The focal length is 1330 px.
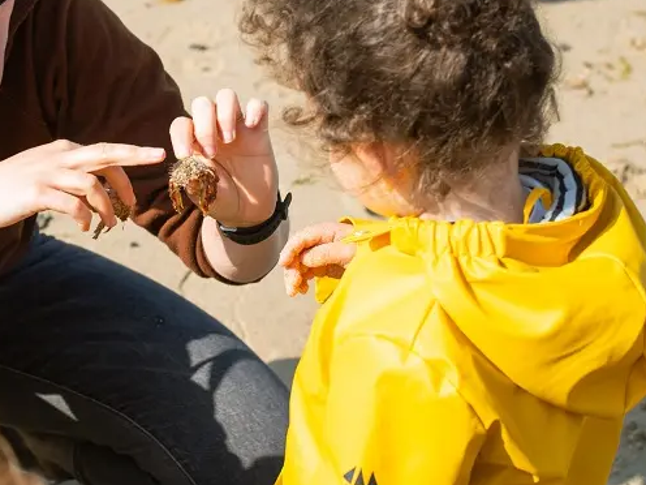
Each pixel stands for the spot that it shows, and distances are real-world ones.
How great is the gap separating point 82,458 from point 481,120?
1393 mm

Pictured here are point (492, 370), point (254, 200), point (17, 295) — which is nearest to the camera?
point (492, 370)

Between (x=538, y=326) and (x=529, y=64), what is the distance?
38 cm

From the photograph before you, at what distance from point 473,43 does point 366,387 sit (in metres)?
0.51

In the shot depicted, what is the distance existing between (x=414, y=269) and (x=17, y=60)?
42.3 inches

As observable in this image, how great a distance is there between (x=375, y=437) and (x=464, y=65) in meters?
0.54

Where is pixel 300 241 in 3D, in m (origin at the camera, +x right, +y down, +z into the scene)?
(-0.04, 0.00, 2.19)

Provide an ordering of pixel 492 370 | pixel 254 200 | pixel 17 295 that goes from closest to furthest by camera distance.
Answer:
pixel 492 370
pixel 254 200
pixel 17 295

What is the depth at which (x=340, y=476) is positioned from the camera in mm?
1939

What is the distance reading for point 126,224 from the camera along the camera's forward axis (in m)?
3.94

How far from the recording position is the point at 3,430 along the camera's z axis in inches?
115

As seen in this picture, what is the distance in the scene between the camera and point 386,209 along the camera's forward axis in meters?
2.16

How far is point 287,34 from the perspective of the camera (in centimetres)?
206

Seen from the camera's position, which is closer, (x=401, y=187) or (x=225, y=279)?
(x=401, y=187)

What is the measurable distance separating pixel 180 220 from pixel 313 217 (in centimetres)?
140

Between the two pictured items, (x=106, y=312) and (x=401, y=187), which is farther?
(x=106, y=312)

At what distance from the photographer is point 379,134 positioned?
6.55 feet

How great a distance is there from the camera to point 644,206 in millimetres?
4187

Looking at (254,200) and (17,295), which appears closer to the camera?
(254,200)

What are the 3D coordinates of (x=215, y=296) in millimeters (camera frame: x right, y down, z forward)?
(-301, 151, 3731)

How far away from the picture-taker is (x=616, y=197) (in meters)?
2.11

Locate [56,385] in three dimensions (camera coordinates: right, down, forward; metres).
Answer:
(-0.57, 0.30, 2.81)

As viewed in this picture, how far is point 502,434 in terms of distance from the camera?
77.8 inches
